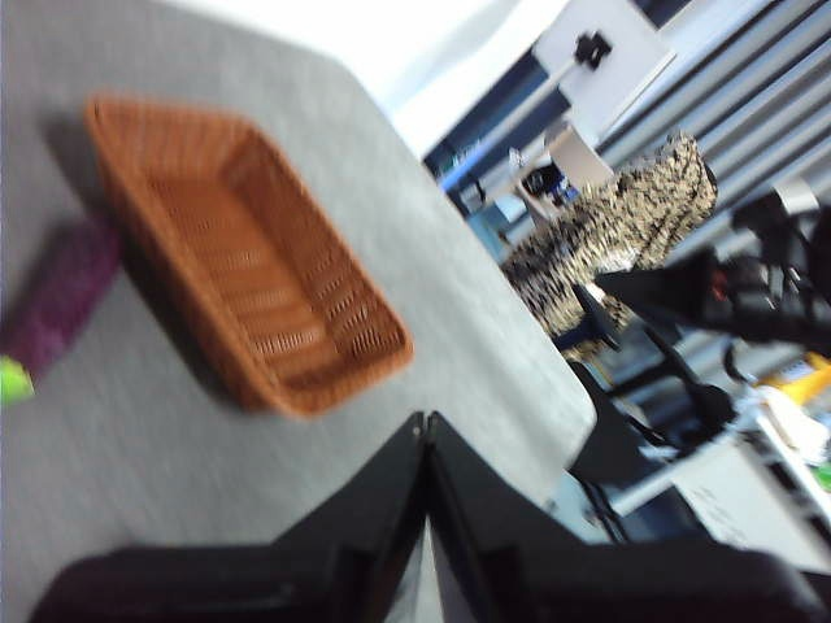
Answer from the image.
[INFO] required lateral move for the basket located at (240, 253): Left
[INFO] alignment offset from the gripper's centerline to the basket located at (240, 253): 16.6 cm to the left, 6.5 cm down
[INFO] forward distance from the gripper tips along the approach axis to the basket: 40.1 cm
